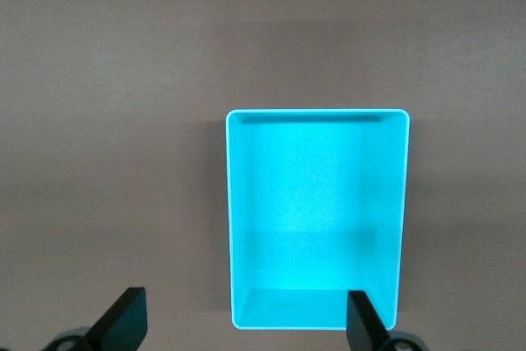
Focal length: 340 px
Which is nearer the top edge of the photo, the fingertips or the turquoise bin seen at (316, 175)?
The turquoise bin seen at (316, 175)
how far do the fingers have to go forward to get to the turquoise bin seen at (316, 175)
39.8 centimetres
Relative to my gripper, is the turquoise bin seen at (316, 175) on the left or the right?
Right
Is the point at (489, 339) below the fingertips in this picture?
Yes
